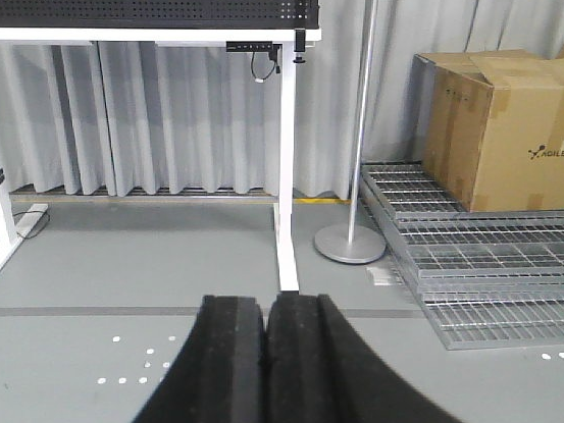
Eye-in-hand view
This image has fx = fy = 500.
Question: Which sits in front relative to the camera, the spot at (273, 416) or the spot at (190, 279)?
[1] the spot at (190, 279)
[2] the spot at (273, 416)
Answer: [2] the spot at (273, 416)

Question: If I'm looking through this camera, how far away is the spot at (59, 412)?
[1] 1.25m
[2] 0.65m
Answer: [1] 1.25m

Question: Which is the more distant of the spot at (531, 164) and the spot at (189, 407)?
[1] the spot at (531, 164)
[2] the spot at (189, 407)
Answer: [1] the spot at (531, 164)

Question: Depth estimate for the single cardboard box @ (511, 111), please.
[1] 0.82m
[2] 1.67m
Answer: [2] 1.67m

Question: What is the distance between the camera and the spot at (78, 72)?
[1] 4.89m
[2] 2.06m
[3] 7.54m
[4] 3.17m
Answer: [2] 2.06m

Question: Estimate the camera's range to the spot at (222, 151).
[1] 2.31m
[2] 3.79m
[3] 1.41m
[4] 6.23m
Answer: [1] 2.31m

